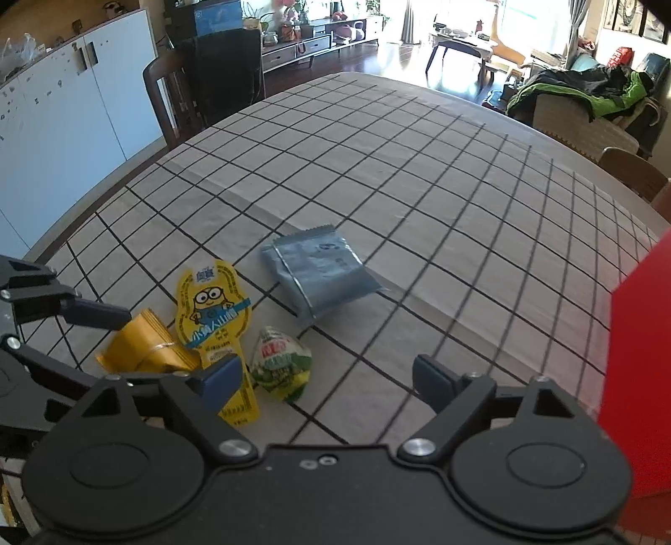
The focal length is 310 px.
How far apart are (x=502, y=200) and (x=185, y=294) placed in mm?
302

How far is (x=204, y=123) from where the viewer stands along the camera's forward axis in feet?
2.975

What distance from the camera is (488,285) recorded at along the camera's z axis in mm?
218

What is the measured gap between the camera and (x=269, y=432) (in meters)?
0.160

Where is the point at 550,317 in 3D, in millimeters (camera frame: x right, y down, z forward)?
(174, 26, 200)

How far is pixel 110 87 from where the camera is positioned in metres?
1.145

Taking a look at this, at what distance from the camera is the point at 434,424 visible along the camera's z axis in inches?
2.52

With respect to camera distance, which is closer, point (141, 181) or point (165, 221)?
point (165, 221)

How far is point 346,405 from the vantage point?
171 mm

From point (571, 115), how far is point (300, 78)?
7.317 feet

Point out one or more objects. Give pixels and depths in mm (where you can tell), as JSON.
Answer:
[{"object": "gold packet", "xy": [143, 348], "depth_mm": 162}, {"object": "wooden chair", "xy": [633, 168]}, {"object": "dark chair", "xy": [218, 76], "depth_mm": 815}, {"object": "blue-grey packet", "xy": [319, 277], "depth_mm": 195}]

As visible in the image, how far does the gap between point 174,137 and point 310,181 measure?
0.824m

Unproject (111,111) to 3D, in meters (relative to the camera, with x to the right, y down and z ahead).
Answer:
(-1.225, -0.974, 1.239)

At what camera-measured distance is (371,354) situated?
7.43 inches

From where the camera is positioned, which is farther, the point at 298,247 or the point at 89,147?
the point at 89,147

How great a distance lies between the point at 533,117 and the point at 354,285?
1854 mm

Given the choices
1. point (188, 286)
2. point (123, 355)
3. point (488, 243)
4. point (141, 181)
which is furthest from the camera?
point (141, 181)

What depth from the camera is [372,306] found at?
208mm
